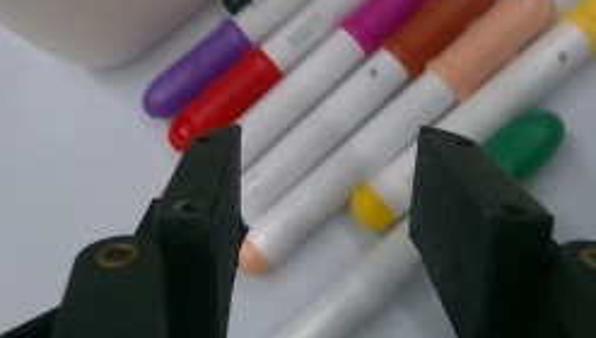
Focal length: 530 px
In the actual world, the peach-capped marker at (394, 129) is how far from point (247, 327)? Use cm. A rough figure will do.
About 8 cm.

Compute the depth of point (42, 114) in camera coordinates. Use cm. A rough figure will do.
About 22 cm.

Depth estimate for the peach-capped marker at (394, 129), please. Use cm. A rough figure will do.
About 17 cm.

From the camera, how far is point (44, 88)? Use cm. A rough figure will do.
About 22 cm.

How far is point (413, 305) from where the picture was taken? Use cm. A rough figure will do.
About 16 cm.

